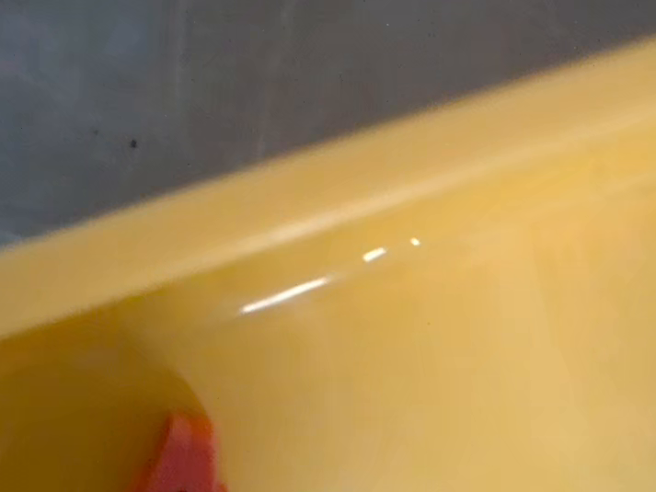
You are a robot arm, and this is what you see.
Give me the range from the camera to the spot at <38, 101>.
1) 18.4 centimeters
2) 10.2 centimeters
2
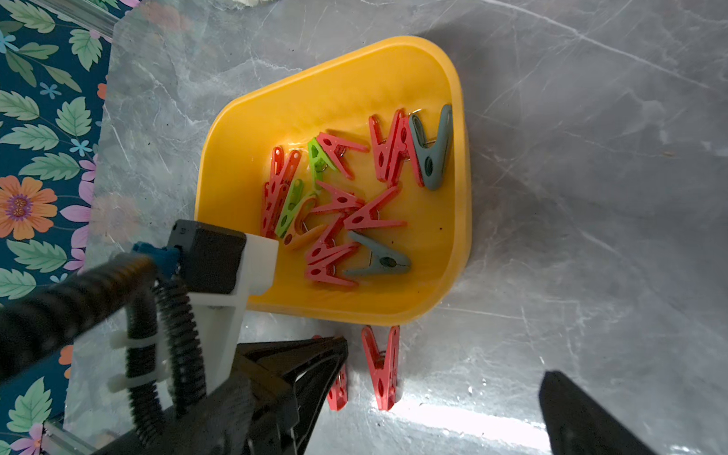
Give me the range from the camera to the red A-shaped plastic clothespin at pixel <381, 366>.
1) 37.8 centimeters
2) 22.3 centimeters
2
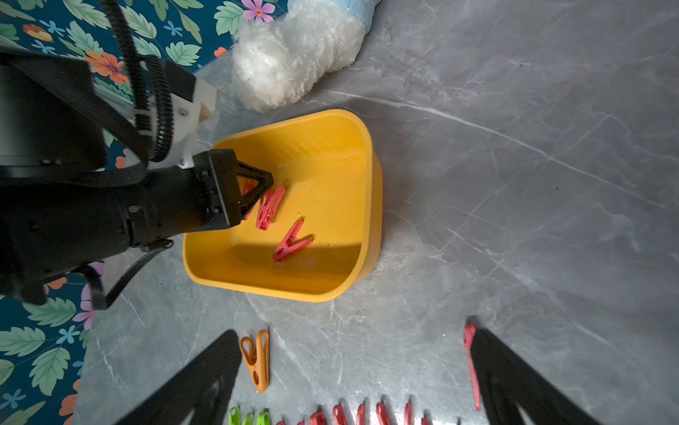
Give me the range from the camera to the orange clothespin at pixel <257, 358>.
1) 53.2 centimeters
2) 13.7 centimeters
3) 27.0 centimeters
3
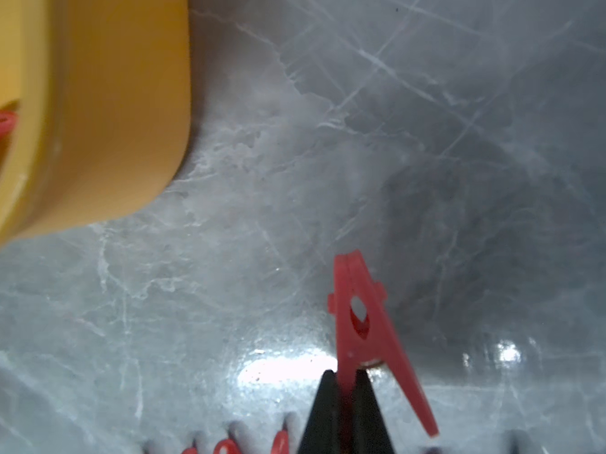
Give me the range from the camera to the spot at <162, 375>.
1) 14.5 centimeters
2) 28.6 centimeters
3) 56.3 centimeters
1
